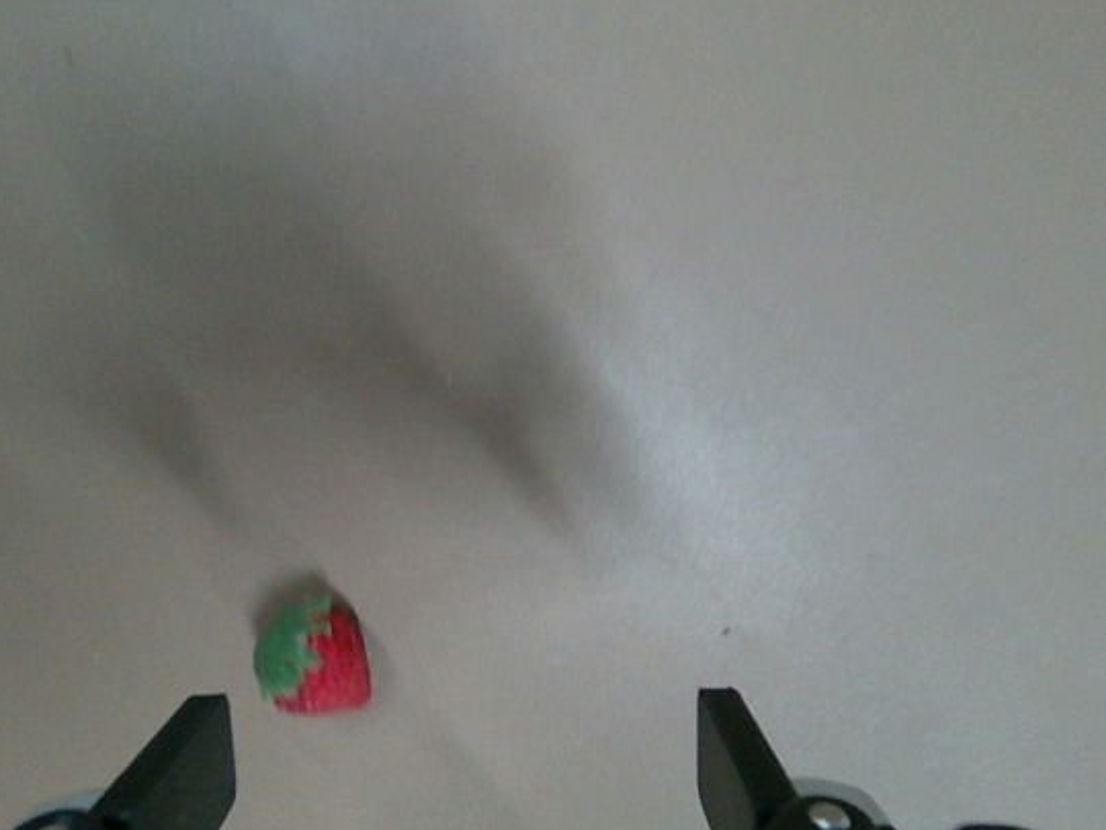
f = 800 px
How far away from the viewer does the small red strawberry at (x=312, y=662) sit? (Unit: millimetres) Use a full sentence.
The distance between the lens and the small red strawberry at (x=312, y=662) is 214 mm.
How wide is the small red strawberry at (x=312, y=662), so I know how far to open the claw? (Unit: millimetres) Use a full sentence.
A gripper closing on the small red strawberry at (x=312, y=662) needs an opening of about 30 mm.
